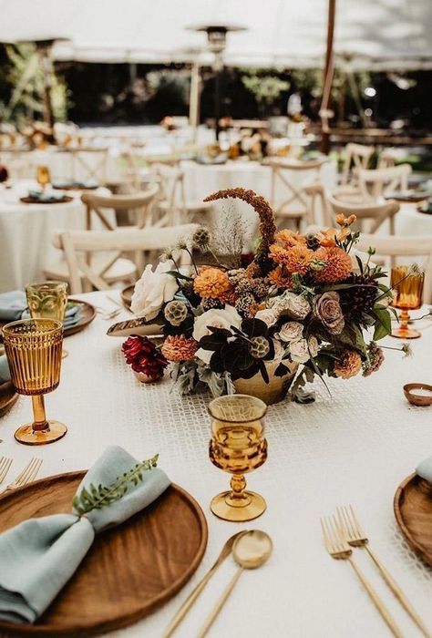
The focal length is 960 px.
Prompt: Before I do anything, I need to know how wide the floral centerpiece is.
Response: approx. 39 centimetres

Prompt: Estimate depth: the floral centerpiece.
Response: approx. 146 centimetres

